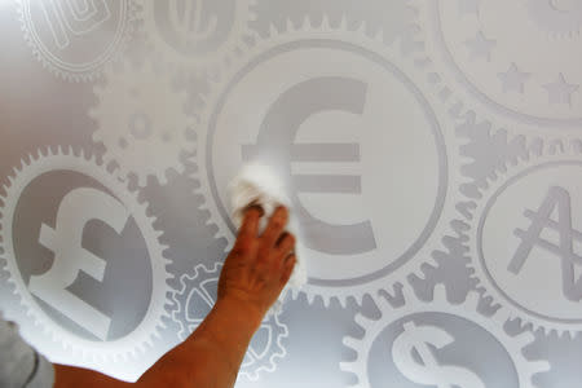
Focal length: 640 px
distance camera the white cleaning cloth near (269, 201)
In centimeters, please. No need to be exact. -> Around 92 cm.
